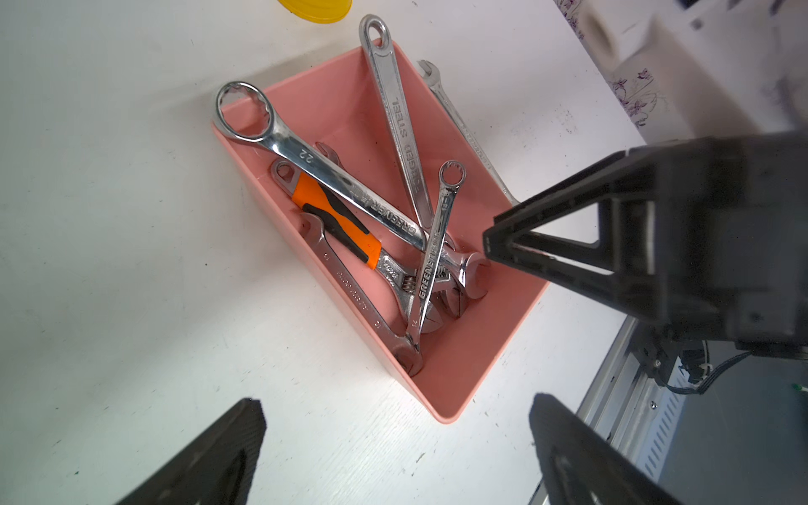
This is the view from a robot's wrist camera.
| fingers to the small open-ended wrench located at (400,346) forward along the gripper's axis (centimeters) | 12.6 |
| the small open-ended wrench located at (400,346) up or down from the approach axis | down |
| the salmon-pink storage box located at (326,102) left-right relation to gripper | left |
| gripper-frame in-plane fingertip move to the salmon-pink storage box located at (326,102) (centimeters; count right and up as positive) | -6.1, 8.4 |
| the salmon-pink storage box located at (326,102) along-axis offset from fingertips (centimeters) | 20.3 |
